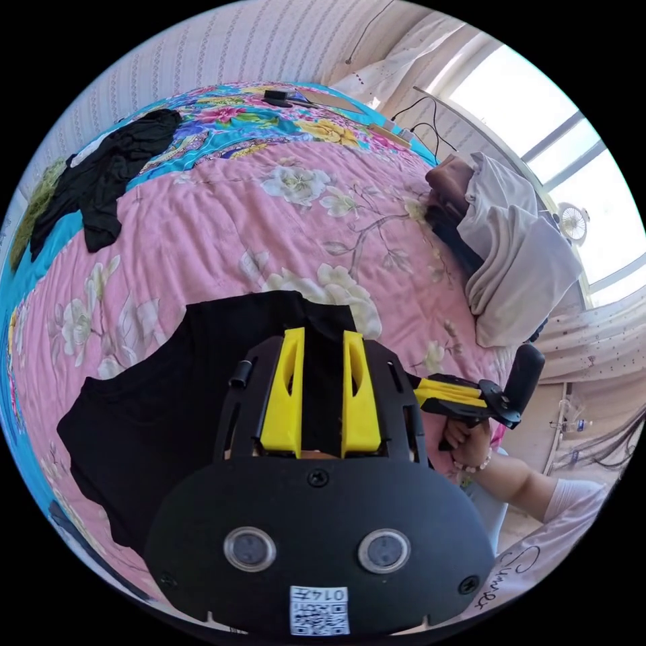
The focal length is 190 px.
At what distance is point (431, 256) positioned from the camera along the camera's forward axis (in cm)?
40.2

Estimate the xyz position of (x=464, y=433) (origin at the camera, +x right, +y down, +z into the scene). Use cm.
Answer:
(24.7, 18.4, 25.3)

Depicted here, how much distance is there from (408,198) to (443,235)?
14.5 cm

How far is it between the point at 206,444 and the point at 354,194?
1.723 feet

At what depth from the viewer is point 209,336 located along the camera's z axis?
0.711 feet

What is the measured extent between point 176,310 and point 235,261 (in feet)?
0.365

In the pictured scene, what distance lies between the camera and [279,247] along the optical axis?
27.7 cm

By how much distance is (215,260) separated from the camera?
0.241m

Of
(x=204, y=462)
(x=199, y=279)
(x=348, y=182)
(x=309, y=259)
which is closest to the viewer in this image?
(x=204, y=462)

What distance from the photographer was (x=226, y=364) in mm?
217

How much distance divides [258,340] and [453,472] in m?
0.477

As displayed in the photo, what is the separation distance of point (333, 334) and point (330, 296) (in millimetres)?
64

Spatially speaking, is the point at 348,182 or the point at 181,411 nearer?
the point at 181,411

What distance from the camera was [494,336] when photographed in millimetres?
363

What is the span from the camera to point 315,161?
355 millimetres

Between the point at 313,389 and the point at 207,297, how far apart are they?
0.639 ft

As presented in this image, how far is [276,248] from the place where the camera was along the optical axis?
0.903 feet

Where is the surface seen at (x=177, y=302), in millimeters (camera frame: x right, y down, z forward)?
(-206, -38, 214)

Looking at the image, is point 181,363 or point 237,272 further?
point 237,272

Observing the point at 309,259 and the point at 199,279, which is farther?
the point at 309,259

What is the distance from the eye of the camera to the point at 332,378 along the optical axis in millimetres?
257

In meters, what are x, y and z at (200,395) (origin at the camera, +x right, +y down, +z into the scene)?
(-0.160, 0.083, 0.201)

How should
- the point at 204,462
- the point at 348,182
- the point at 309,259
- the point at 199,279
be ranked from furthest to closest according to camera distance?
1. the point at 348,182
2. the point at 309,259
3. the point at 199,279
4. the point at 204,462
